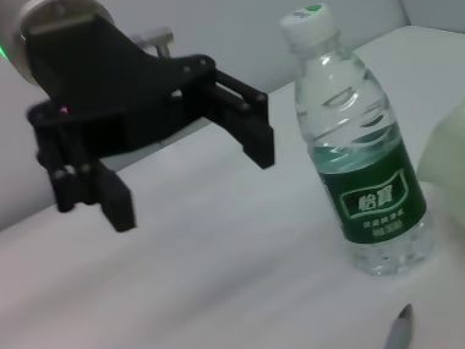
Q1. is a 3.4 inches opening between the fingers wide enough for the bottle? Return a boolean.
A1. true

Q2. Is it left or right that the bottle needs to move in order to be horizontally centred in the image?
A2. left

